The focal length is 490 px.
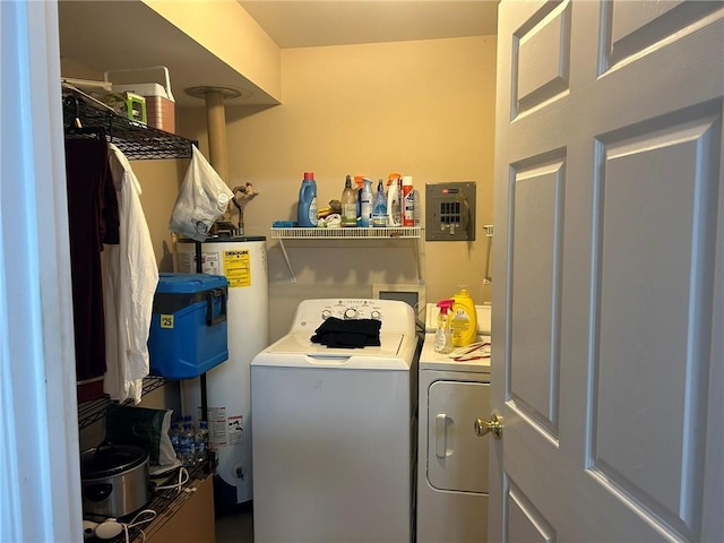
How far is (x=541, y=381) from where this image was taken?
3.37ft

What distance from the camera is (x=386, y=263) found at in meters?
2.69

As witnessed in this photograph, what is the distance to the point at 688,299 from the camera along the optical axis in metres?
0.63

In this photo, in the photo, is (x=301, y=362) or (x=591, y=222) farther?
(x=301, y=362)

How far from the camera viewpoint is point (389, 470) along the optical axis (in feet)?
6.48

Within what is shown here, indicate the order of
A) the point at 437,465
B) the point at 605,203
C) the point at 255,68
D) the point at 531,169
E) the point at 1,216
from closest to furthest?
the point at 1,216 < the point at 605,203 < the point at 531,169 < the point at 437,465 < the point at 255,68

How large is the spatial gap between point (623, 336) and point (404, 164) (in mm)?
2016

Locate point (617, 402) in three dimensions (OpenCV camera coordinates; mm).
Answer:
(404, 207, 773)

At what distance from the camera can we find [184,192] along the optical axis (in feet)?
6.99

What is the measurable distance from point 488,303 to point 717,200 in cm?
201

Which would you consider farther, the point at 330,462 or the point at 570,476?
the point at 330,462

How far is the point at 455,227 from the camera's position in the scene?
2.60 m

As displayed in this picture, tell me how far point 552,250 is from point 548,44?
42 cm

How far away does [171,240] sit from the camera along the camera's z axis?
104 inches

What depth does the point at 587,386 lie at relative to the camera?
2.78 feet

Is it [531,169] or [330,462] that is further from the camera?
[330,462]

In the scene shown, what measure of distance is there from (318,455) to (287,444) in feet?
0.45

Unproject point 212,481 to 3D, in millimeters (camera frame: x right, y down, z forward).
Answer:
(-632, 885, 2061)

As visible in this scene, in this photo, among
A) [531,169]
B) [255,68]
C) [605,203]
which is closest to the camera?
[605,203]

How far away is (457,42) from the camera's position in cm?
253

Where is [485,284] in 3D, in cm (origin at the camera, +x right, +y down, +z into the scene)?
(65, 7, 258)

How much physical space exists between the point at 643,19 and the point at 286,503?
205 cm

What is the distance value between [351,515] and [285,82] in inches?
87.0
